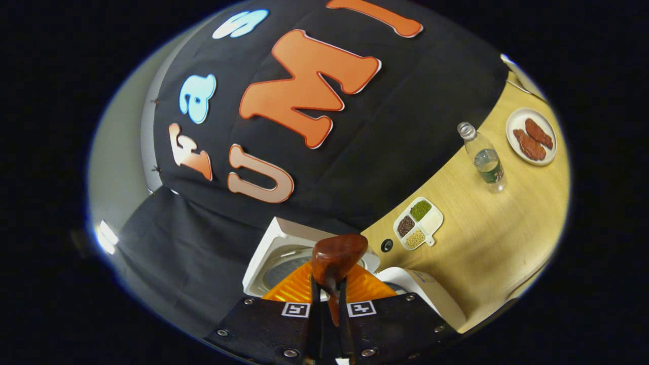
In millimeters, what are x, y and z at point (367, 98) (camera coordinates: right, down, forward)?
(110, -265, 363)

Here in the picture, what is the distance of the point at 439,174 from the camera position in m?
0.458

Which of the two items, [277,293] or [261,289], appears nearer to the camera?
[277,293]

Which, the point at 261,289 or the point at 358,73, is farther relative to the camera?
the point at 358,73

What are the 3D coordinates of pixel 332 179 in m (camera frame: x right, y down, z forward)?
(0.024, -0.026, 0.557)

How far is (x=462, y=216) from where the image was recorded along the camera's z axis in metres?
0.309

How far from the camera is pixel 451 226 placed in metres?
0.329

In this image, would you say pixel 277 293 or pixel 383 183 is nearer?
pixel 277 293

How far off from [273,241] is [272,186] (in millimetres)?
462

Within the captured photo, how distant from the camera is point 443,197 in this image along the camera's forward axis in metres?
0.404

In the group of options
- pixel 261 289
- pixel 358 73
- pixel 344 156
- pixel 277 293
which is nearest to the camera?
pixel 277 293

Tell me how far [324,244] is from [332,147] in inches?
16.78

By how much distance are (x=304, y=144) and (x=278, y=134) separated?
89 mm

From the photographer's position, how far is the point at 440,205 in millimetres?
404

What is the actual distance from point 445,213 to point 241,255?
2.926ft

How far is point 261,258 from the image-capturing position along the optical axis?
0.620 ft

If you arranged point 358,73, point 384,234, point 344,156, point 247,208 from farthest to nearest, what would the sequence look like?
point 247,208, point 384,234, point 344,156, point 358,73

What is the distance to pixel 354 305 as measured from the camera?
0.064 m

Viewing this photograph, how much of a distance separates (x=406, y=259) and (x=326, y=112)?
0.550 m

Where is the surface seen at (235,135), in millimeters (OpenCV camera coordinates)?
(-305, -195, 462)

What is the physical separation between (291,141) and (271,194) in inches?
11.13

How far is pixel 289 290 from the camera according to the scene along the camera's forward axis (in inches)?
3.22

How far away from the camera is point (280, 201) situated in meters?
0.654
